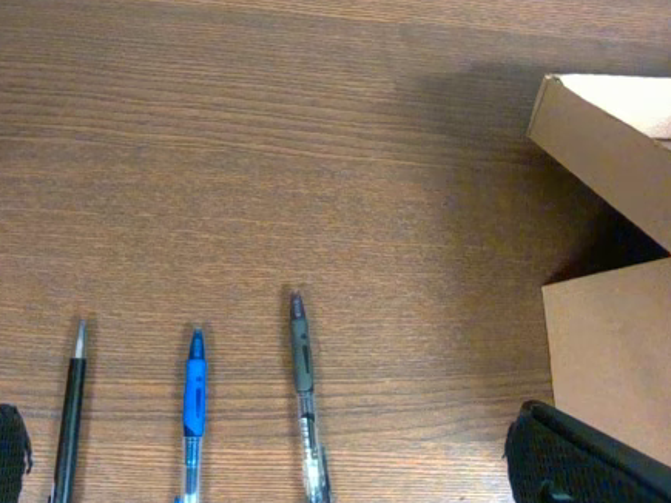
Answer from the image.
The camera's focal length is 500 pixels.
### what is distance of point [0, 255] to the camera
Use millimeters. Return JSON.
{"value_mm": 268}

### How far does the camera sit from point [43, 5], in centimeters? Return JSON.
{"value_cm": 30.5}

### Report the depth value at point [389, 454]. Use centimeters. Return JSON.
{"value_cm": 29.2}

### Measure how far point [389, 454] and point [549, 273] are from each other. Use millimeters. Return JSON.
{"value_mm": 153}

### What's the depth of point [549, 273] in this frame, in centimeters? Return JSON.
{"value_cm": 33.6}

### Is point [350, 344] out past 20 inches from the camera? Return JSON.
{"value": false}

